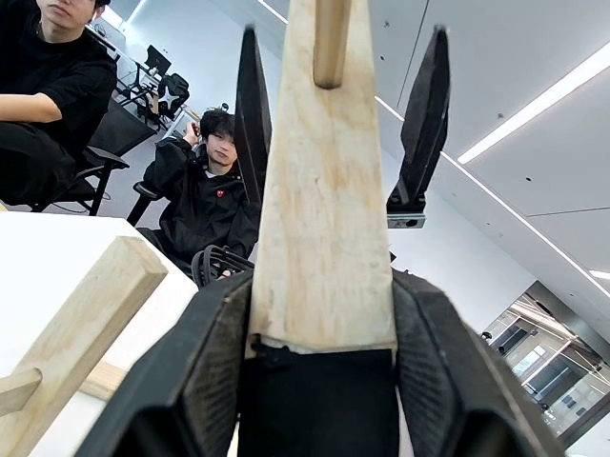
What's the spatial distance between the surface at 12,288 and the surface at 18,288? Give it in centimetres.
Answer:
About 0.7 centimetres apart.
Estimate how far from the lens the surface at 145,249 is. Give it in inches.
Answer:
That's 7.5 inches.
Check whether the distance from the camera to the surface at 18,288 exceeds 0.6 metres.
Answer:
no
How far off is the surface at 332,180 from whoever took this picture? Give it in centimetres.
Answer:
About 8.8 centimetres.
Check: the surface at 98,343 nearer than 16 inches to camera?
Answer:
yes
